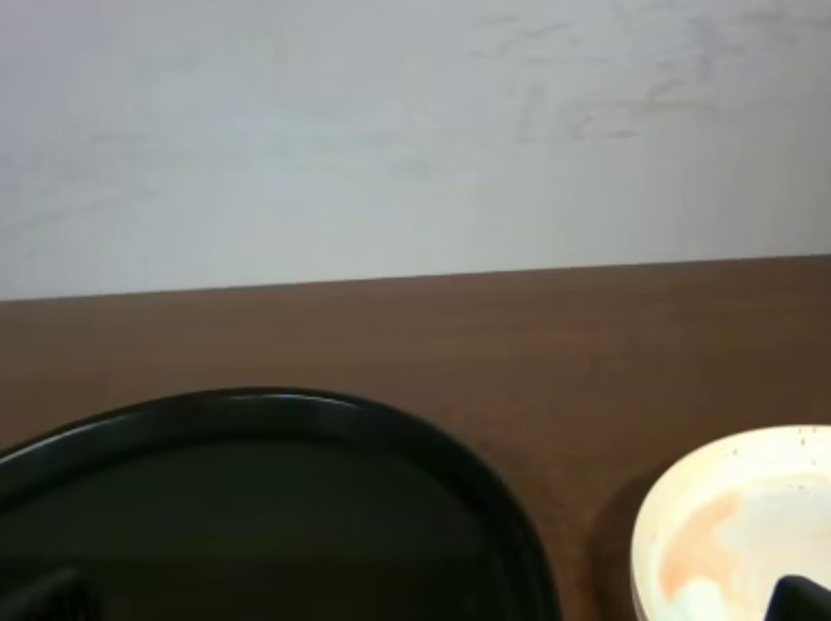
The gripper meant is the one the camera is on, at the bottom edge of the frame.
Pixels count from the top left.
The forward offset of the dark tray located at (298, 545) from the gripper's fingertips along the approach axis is 0.20 m.
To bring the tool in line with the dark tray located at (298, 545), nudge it left.
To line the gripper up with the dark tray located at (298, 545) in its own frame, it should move 0.07 m left and 0.16 m down.
